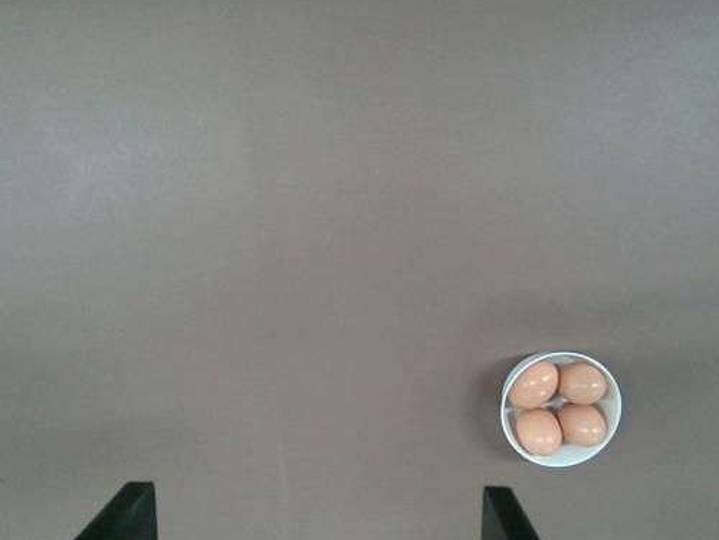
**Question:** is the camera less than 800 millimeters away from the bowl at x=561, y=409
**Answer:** Yes.

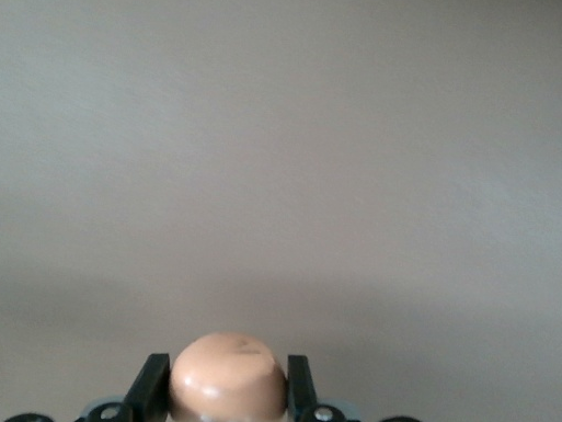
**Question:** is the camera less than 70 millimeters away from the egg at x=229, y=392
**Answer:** No.

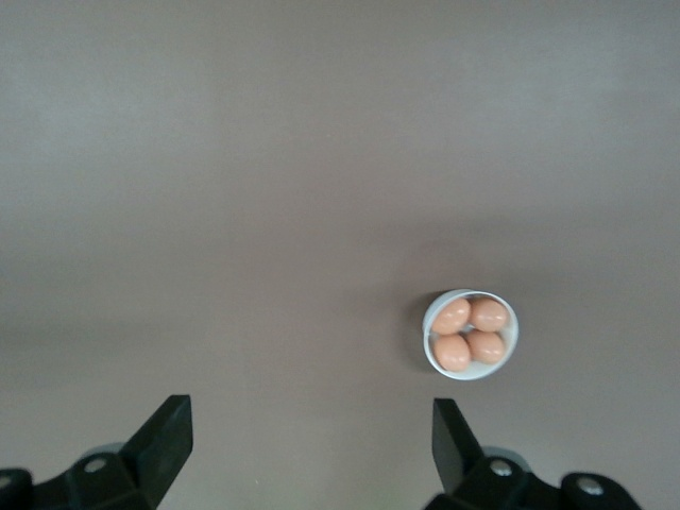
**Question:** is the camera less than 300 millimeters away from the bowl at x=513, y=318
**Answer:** No.

